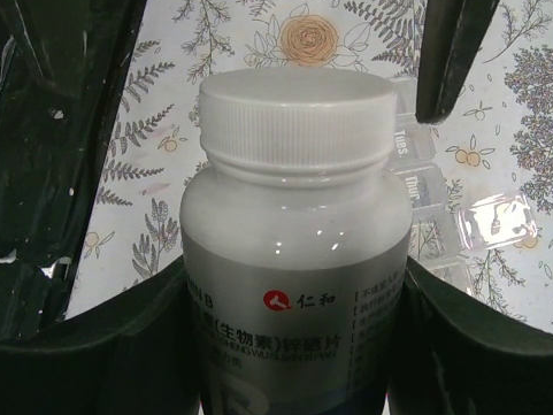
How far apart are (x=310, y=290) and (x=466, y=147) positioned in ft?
0.791

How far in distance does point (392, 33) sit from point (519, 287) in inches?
7.26

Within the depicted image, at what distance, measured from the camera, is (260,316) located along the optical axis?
85 mm

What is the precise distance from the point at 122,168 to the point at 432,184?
19.3cm

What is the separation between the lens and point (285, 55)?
0.298 meters

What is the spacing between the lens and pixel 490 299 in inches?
10.46

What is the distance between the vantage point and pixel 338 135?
0.241 ft

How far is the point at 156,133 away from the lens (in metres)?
0.287

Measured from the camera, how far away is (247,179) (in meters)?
0.079

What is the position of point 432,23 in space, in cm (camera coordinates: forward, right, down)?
(9.7, 3.5, -4.1)

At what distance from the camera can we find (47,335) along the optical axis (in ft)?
0.249

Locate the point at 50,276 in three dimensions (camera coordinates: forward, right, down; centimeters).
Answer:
(27.2, -13.2, 4.0)

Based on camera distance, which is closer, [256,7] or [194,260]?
[194,260]

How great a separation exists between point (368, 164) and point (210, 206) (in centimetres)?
3.0

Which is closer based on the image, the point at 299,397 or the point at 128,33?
the point at 299,397

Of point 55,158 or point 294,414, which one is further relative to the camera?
point 55,158

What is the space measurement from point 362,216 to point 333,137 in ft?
0.054

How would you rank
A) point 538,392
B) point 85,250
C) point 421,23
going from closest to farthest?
point 538,392, point 85,250, point 421,23

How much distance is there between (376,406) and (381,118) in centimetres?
7.1

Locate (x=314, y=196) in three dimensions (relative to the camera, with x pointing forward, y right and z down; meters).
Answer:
(0.079, 0.007, -0.002)

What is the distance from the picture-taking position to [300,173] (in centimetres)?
7.6

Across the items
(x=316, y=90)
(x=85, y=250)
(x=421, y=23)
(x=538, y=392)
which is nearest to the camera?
(x=538, y=392)

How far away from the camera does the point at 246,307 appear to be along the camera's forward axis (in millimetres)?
85
